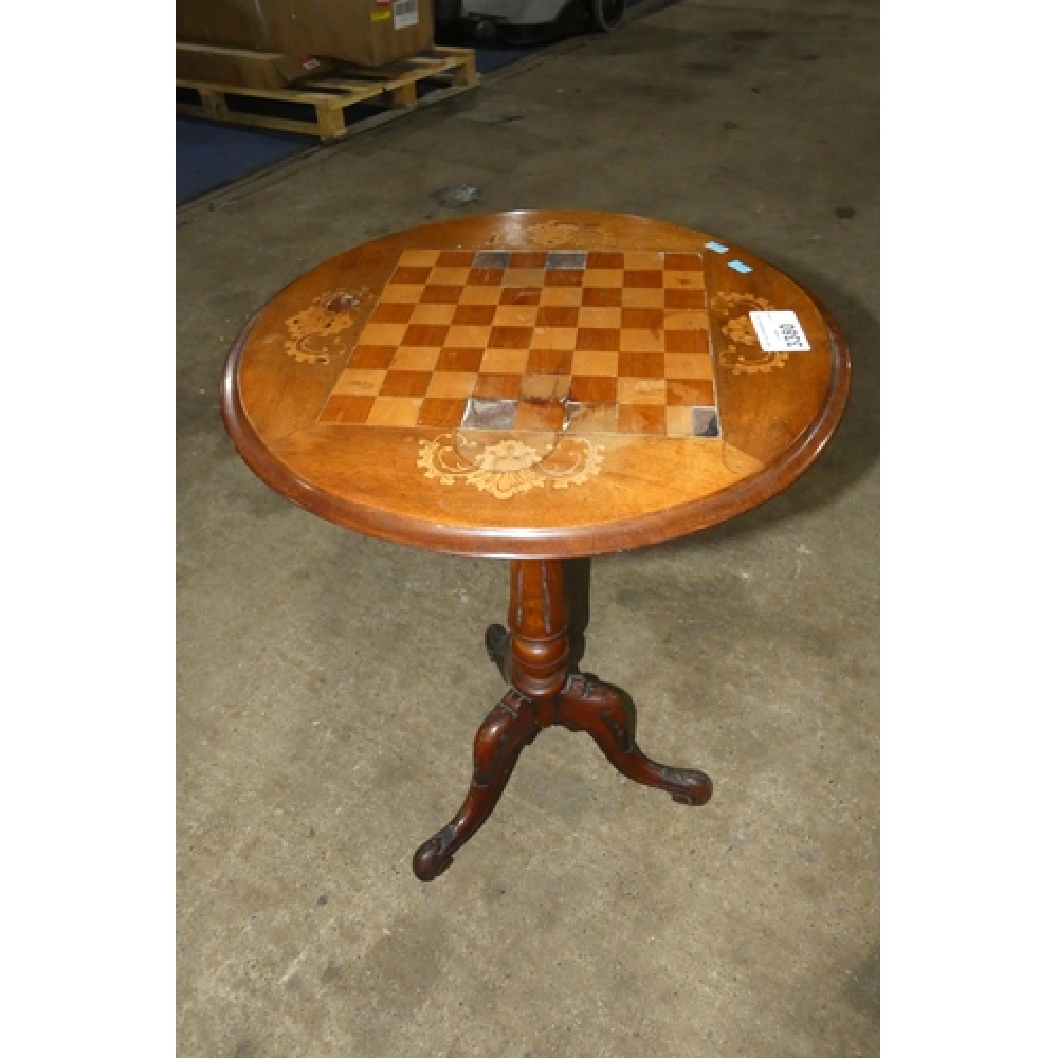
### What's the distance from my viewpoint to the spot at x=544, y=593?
It's about 143.9 cm away.

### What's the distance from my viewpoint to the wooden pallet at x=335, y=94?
It's about 329.2 cm away.

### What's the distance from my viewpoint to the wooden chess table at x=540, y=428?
It's about 124.0 cm away.

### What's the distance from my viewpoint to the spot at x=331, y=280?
It's about 147.5 cm away.

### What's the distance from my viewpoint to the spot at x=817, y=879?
It's about 150.3 cm away.

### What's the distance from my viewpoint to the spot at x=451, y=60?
It's about 355.9 cm away.

